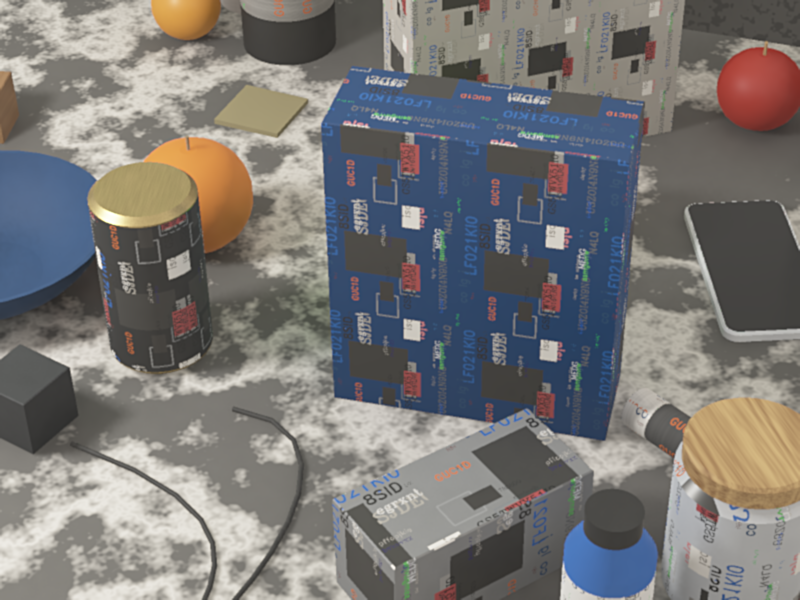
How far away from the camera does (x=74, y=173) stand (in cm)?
118.1

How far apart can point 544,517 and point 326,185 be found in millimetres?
220

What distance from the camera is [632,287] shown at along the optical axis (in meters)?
1.143

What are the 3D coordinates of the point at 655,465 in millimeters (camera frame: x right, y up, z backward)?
(151, -98, -1010)

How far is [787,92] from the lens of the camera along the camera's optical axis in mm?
1253

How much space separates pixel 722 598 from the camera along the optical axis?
890 millimetres

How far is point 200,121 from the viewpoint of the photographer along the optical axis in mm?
1309

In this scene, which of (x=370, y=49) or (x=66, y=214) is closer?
(x=66, y=214)

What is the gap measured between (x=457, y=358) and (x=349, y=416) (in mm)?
81

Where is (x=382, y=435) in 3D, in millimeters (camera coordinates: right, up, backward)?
(-11, -82, -1033)

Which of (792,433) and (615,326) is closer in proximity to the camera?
(792,433)

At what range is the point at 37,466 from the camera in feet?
3.333

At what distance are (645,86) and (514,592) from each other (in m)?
0.466

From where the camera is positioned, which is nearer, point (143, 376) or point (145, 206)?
point (145, 206)

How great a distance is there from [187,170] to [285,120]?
0.186m

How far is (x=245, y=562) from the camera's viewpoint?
3.129ft

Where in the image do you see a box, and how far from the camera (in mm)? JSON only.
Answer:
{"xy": [479, 246], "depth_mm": 959}

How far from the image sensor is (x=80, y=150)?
1280mm
